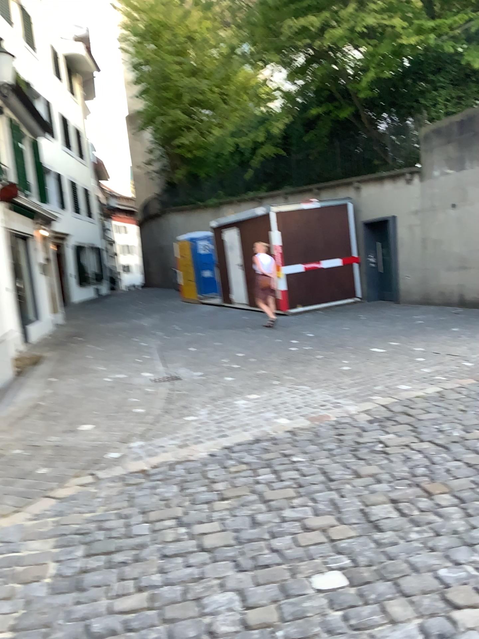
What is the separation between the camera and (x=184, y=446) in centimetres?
418

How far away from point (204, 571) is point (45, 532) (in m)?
1.09

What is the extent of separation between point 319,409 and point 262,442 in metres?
0.87

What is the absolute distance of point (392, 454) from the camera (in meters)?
3.52

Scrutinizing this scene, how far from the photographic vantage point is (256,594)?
2186 millimetres

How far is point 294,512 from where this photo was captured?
2873mm

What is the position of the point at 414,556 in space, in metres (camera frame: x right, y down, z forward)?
(0.77, 1.06, 2.31)

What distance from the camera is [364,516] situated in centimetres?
272

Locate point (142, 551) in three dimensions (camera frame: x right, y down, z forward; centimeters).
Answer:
(-48, 118, 262)

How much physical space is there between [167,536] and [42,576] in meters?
0.61

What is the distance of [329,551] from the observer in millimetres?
2434

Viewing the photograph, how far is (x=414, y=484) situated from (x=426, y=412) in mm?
1422

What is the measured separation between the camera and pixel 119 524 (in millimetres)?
2947

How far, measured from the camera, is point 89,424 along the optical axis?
4973mm

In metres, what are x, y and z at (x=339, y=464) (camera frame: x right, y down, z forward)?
(0.66, 0.99, 3.47)

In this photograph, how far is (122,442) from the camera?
443cm
